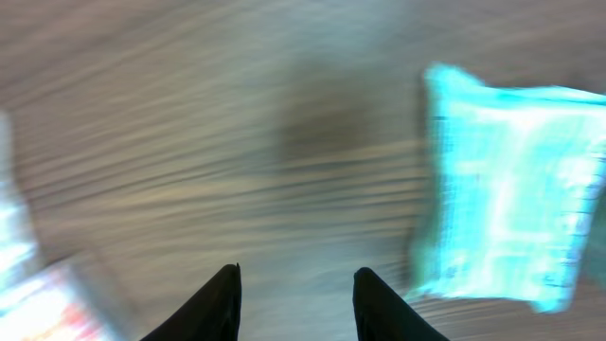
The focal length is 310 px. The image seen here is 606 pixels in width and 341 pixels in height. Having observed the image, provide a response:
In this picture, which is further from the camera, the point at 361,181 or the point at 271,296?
the point at 271,296

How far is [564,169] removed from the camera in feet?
0.507

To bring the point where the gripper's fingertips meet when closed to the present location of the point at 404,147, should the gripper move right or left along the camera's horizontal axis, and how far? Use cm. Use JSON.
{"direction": "right", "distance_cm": 5.7}

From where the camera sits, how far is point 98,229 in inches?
7.71

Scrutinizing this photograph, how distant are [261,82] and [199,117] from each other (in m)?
0.041

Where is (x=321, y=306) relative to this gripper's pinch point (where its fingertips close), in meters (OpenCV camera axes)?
(0.014, 0.053, 0.101)

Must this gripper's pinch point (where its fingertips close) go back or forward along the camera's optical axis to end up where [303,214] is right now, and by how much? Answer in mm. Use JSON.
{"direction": "forward", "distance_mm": 87}

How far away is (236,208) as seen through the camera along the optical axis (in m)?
0.184

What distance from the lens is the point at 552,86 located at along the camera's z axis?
0.153 meters

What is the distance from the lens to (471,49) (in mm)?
152

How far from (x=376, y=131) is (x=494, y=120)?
5.8 cm

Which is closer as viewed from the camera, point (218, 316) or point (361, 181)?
point (218, 316)

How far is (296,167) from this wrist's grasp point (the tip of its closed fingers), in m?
0.088

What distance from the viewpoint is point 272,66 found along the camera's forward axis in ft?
0.532

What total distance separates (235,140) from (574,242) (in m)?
0.199

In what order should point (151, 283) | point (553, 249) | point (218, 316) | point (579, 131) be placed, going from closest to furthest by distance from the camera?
1. point (218, 316)
2. point (579, 131)
3. point (553, 249)
4. point (151, 283)

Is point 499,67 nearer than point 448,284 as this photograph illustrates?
Yes

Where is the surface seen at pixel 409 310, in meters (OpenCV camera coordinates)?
(0.023, 0.030, 0.066)

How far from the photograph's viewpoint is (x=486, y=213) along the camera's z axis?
0.165 meters

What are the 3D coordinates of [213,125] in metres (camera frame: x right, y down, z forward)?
(-0.049, -0.025, 0.173)

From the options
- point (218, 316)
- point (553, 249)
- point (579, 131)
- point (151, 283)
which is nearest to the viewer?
point (218, 316)

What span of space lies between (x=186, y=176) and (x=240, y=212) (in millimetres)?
38

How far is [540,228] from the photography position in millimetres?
165

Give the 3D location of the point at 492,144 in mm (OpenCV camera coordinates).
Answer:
(98, -13, 155)

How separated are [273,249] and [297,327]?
0.190 feet

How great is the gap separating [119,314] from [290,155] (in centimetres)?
16.6

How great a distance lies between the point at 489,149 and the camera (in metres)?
0.156
